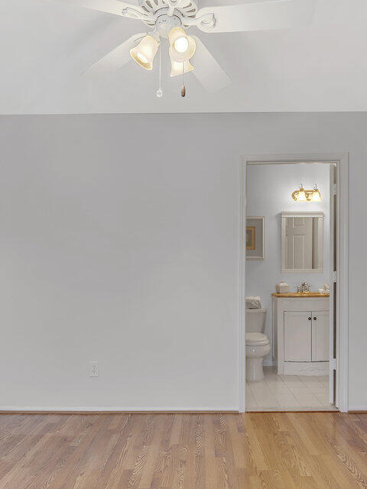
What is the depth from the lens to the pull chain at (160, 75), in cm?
166.3
